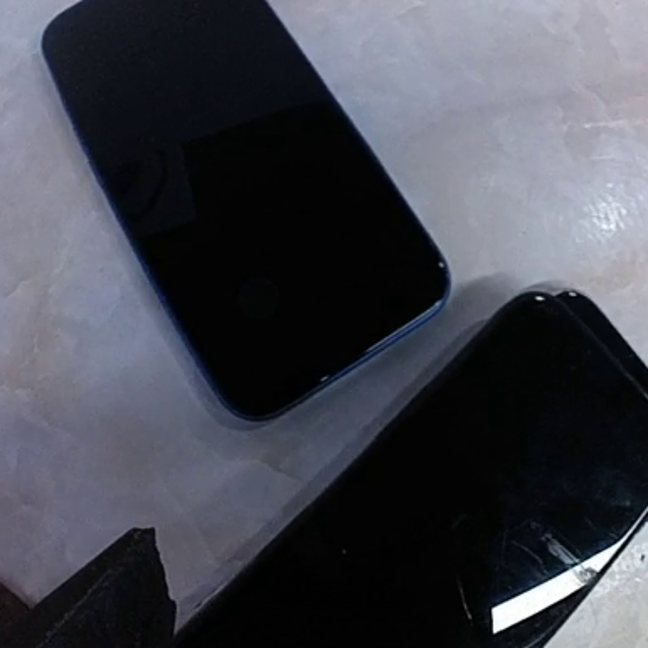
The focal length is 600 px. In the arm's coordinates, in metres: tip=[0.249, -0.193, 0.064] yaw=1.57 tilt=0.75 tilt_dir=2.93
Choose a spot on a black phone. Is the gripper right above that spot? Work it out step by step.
Black phone: at (285, 253)
Spot straight below the gripper: (383, 528)
Error right in the picture: about -0.023 m
Error up in the picture: about 0.070 m
Picture right, in the arm's axes = (cos(yaw), sin(yaw)) = (cos(1.57), sin(1.57)) = (0.001, 1.000)
Picture up, in the arm's axes = (-sin(yaw), cos(yaw)) = (-1.000, 0.001)
Move = error right * picture right + error up * picture up = -0.023 * (0.001, 1.000) + 0.070 * (-1.000, 0.001) = (-0.070, -0.023) m
Goal = tip + move = (0.249, -0.193) + (-0.070, -0.023) = (0.179, -0.216) m
Distance to move = sqrt((-0.070)^2 + (-0.023)^2) = 0.074 m
Lined up (within 0.02 m)? 0.074 >= 0.02, so no
